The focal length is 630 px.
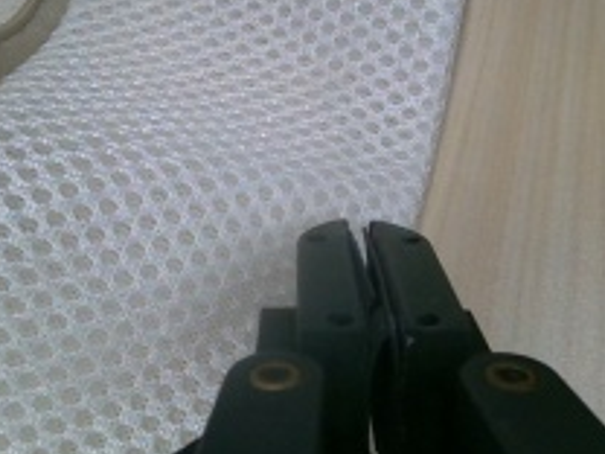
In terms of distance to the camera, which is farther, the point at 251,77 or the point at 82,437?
the point at 251,77

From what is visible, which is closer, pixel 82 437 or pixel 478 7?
pixel 82 437

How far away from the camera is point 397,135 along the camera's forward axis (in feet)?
0.460

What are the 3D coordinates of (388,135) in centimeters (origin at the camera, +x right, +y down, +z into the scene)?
(1.9, -2.0, 14.0)

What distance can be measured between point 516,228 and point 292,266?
0.057m

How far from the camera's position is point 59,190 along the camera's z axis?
0.406 feet

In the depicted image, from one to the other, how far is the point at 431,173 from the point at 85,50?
87 mm

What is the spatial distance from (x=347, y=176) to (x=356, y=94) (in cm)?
2.2

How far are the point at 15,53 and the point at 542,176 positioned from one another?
12.8 centimetres

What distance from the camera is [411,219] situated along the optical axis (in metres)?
0.131

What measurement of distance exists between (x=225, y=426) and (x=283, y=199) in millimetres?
70

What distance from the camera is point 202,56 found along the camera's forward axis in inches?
5.97

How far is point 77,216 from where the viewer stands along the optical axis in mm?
122

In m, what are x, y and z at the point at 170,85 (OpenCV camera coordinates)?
(-0.031, -0.033, 0.148)

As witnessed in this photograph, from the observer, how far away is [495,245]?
0.144 meters

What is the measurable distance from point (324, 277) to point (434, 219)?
0.161ft

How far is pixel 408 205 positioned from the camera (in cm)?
13.3

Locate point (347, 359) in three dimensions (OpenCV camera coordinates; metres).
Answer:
(0.006, 0.017, 0.080)

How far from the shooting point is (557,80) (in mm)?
167

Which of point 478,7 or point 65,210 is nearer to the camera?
point 65,210

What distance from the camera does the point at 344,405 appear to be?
0.079 meters
